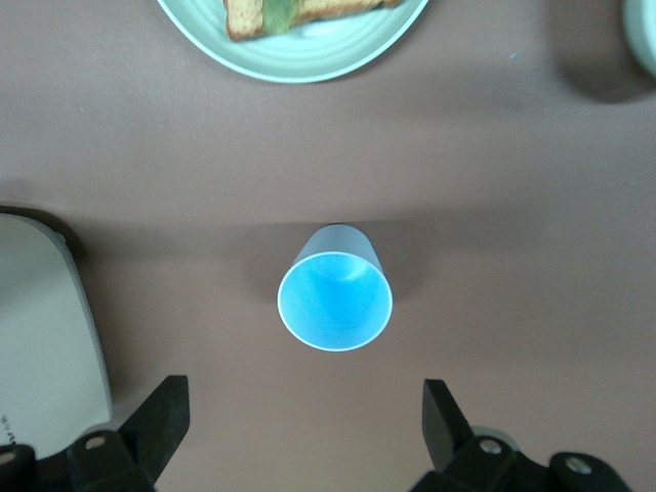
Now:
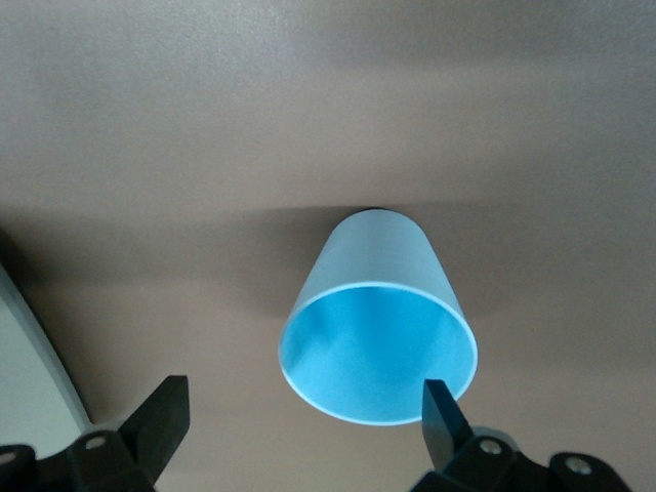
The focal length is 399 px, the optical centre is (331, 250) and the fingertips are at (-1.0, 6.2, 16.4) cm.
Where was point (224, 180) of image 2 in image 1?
[239, 203]
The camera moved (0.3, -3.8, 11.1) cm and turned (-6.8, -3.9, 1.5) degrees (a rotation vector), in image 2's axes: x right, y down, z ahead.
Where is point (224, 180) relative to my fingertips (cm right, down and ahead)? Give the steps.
Same point in image 1: (239, 203)
Lens distortion: small
Corrected for the turn = (239, 203) rotated by (6.8, 3.9, -1.5) degrees = (264, 157)
Shift in x = 264 - 224 = 40 px
Pixels from centre = 264 - 331 = -67 px
Depth = (focal length * move right - pixels from centre * move ahead) / shift = (399 * 0.3 - (-67) * 11.1) / 40 = (119.7 - (-743.7)) / 40 = 863.4 / 40 = 21.6 cm
Right of the camera = (x - centre x) * depth / focal length = (224 - 331) * 21.6 / 399 = -5.8 cm
Down from the camera = (y - centre y) * depth / focal length = (180 - 250) * 21.6 / 399 = -3.8 cm
Offset = (right, down, depth) - fingertips = (-5.8, -3.8, 21.6) - (-1.0, 6.2, 16.4) = (-4.8, -10.0, 5.2) cm
Between the fingers? no
